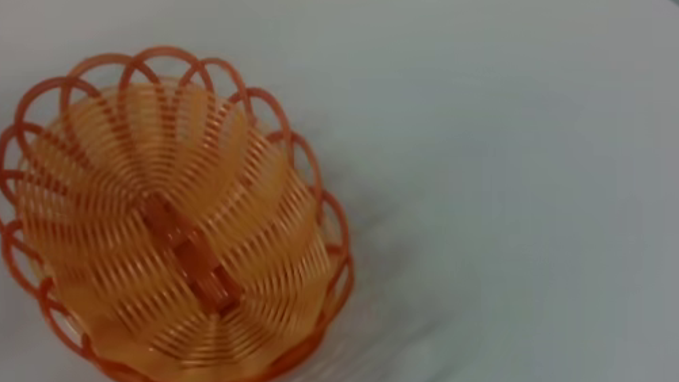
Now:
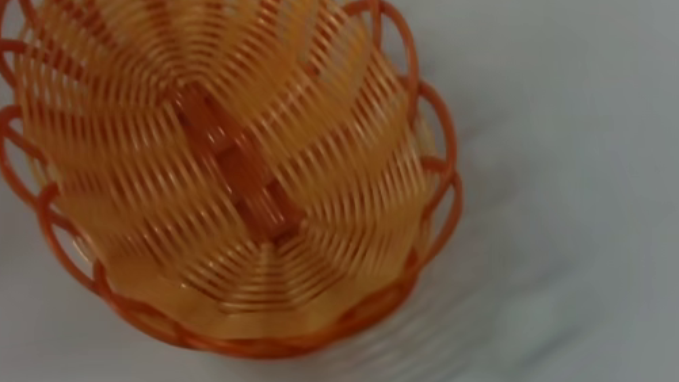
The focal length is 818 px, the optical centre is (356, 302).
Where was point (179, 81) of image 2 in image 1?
[144, 193]
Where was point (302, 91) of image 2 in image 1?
[239, 197]
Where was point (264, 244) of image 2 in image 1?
[213, 315]
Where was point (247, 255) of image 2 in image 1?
[199, 324]
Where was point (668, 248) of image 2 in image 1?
[518, 303]
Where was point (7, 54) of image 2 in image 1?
[9, 181]
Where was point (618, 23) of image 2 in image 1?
[480, 135]
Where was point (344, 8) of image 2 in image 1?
[267, 137]
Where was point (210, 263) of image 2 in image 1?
[171, 331]
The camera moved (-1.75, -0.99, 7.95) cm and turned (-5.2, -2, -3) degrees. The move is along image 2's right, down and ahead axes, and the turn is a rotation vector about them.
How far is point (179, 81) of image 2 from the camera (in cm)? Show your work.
Same point in image 1: (144, 193)
Lens distortion: small
Without the rotation = (144, 193) rotated by (5.2, 2, 3) degrees = (179, 107)
Disparity in y = 107 - 81 = 26 px
Pixels from centre = 107 - 302 = -195 px
Depth = (focal length * move down - pixels from centre * move ahead) / disparity = (818 * (-0.99) - (-195) * 7.95) / 26 = (-809.82 - (-1550.25)) / 26 = 740.43 / 26 = 28.5 cm
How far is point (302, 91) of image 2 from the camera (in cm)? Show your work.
Same point in image 1: (239, 197)
Lens distortion: small
Without the rotation = (239, 197) rotated by (5.2, 2, 3) degrees = (274, 116)
Disparity in x = 274 - 302 = -28 px
Pixels from centre = 274 - 356 = -82 px
Depth = (focal length * move right - pixels from centre * move ahead) / disparity = (818 * (-1.75) - (-82) * 7.95) / (-28) = (-1431.5 - (-651.9)) / (-28) = -779.6 / (-28) = 27.8 cm
